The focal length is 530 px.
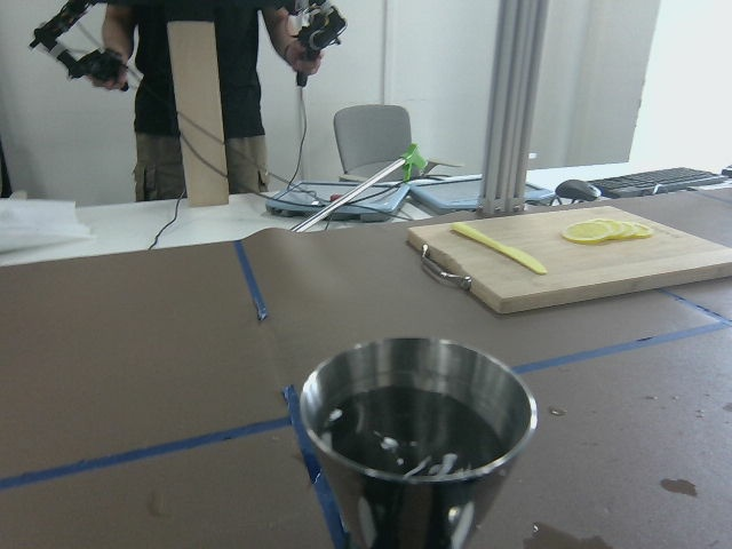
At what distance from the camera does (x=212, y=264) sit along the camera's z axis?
63.1 cm

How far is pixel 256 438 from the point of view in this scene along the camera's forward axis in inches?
13.62

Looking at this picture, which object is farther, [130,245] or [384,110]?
[384,110]

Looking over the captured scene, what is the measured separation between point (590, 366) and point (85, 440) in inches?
14.56

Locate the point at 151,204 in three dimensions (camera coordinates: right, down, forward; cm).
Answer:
(-52.0, -17.7, 128.5)

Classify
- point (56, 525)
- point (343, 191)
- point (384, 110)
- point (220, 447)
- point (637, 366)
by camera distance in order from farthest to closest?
1. point (384, 110)
2. point (343, 191)
3. point (637, 366)
4. point (220, 447)
5. point (56, 525)

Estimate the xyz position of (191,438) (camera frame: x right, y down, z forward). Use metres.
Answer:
(-0.114, 0.105, 0.347)

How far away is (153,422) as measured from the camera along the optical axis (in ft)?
1.19

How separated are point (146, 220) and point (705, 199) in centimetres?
108.5

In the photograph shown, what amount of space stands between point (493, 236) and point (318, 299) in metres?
0.25

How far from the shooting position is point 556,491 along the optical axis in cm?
30.1

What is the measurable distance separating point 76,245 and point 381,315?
30.41 inches

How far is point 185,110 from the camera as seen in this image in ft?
3.88

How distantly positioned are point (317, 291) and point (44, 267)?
0.34m

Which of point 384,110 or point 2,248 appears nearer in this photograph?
point 2,248

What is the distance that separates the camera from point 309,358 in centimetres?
43.6

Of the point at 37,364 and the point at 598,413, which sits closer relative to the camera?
the point at 598,413

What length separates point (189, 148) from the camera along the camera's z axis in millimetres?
1213

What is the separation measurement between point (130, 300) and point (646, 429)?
47.2 cm

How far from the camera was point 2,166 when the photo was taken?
207.8cm

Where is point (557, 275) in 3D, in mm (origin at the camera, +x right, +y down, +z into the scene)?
(196, -3, 548)

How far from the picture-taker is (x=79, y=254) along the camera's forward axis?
0.97 m

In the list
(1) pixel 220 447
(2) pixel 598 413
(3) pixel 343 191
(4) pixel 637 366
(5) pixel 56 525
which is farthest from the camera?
(3) pixel 343 191
